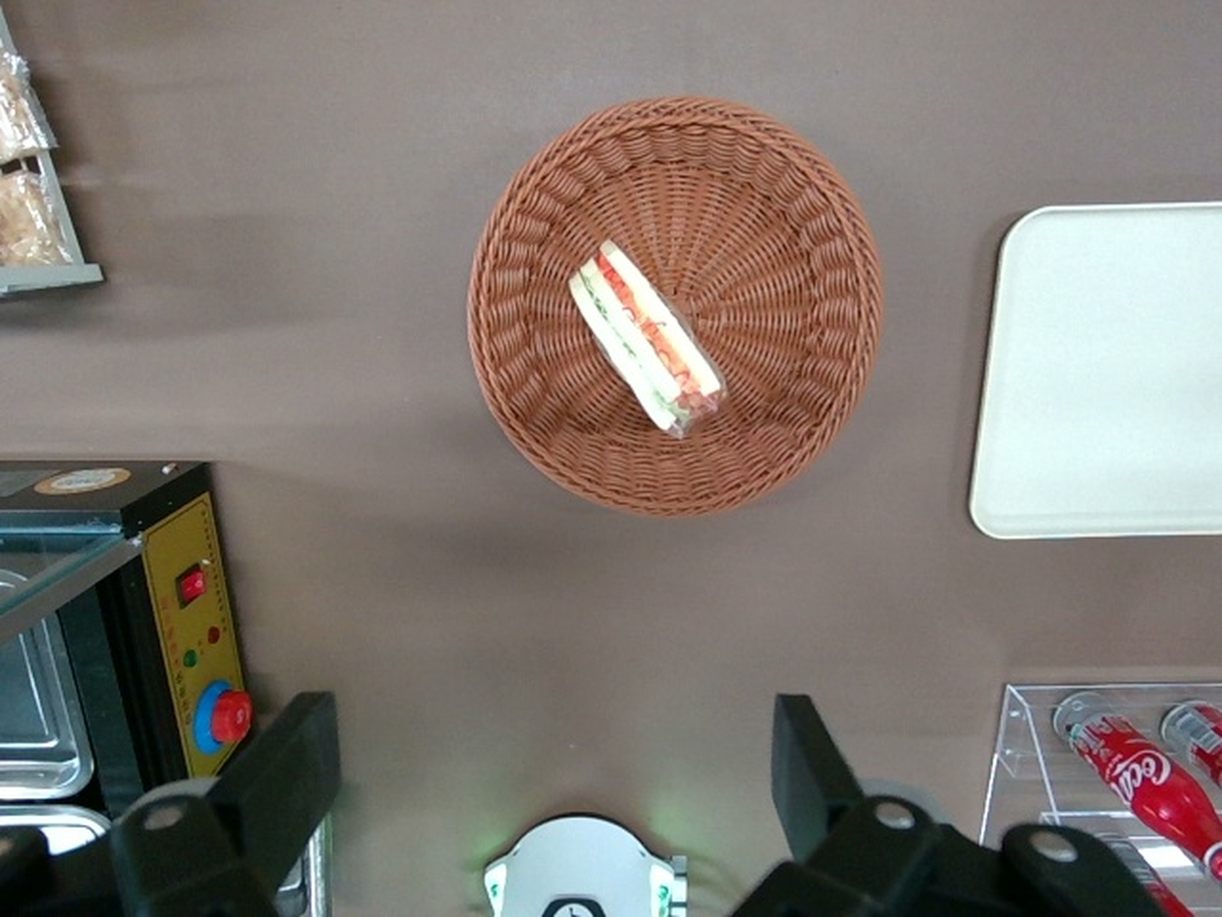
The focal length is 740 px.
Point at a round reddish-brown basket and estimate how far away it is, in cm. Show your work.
Location: (802, 230)
Opposite edges: (466, 306), (883, 306)
Apparent size = 883 − 466 = 417 px
True size ≈ 29.3 cm
Distance from the camera = focal length × true size ÷ apparent size = 740 × 29.3 ÷ 417 = 52.0 cm
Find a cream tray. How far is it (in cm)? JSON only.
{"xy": [1108, 373], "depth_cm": 58.6}
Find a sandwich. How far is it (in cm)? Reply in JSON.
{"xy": [650, 339], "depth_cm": 48.9}
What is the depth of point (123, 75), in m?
0.532
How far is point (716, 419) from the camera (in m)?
0.587
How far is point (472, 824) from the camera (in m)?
0.728
